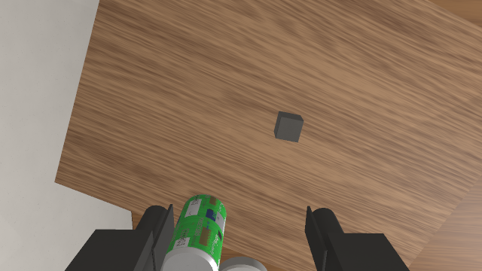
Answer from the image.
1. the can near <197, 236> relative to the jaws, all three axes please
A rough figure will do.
Left 2 inches; down 5 inches; forward 6 inches
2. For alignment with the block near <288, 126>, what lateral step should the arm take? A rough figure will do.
Right 2 inches
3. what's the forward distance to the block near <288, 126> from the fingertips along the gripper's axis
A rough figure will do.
9 inches
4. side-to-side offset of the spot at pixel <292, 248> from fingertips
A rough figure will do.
Right 3 inches
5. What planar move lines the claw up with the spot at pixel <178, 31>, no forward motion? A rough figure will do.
Left 3 inches; up 4 inches
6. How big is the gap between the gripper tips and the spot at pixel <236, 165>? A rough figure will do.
11 inches
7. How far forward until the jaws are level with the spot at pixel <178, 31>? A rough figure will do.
10 inches
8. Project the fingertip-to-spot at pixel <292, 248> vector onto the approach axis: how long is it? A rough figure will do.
10 inches
